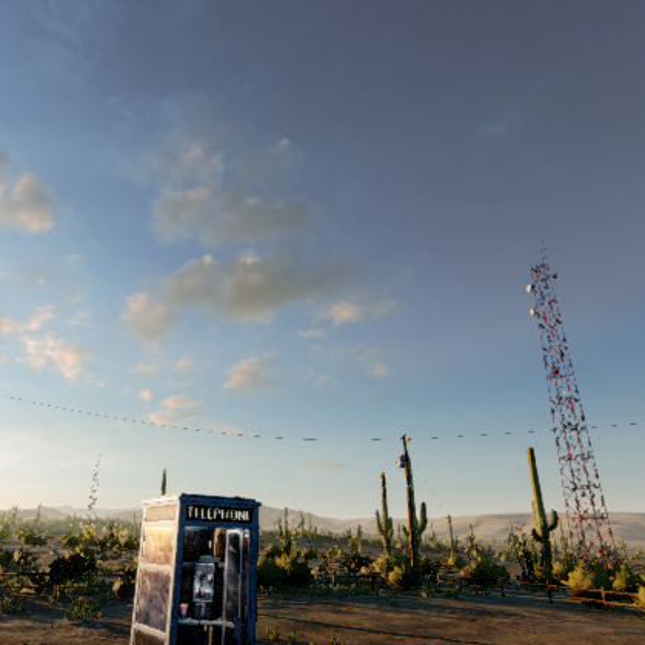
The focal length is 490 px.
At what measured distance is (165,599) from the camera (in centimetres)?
452

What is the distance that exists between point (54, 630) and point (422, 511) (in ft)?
104

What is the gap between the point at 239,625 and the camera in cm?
475

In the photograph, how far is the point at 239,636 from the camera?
470cm

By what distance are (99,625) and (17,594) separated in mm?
7681

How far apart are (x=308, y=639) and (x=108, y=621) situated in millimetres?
5648

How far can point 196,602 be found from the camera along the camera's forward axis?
5249 mm

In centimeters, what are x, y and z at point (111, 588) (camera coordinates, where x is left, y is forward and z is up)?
(860, 1815, -1098)

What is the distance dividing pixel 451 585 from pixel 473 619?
14997mm

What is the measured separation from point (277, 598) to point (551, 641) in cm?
1120

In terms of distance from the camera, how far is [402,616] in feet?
54.1

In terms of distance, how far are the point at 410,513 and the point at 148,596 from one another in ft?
88.8

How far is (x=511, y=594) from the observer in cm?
2769

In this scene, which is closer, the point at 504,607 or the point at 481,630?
the point at 481,630

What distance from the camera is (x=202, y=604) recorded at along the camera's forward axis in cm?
523

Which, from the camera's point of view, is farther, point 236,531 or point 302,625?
point 302,625

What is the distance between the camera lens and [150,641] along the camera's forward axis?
179 inches

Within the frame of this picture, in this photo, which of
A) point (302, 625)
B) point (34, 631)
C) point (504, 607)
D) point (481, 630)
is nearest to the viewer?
point (34, 631)

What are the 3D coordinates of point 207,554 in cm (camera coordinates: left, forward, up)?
(146, 573, -295)

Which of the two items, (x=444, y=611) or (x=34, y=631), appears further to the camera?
(x=444, y=611)

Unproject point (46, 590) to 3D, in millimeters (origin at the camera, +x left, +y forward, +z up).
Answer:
(10405, 16578, -10244)

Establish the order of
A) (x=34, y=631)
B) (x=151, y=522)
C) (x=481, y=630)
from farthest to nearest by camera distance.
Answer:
1. (x=481, y=630)
2. (x=34, y=631)
3. (x=151, y=522)

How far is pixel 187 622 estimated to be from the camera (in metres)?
5.10
